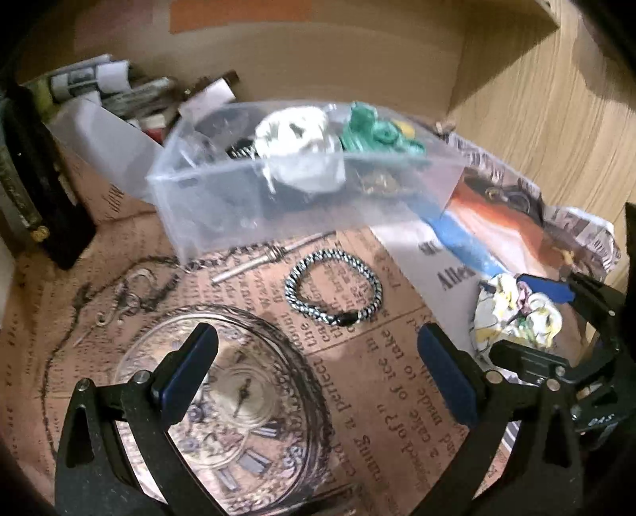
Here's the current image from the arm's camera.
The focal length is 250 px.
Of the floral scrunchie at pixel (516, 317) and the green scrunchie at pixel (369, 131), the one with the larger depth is the green scrunchie.
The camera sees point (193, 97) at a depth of 227 mm.
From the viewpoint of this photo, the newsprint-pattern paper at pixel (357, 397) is 112 mm away.
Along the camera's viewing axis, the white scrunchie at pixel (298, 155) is 136 mm out.
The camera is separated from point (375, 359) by 128 mm.
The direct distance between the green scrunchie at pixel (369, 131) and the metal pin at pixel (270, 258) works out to 128 mm.
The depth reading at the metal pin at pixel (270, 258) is 180 mm.
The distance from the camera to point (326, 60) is 293 mm.
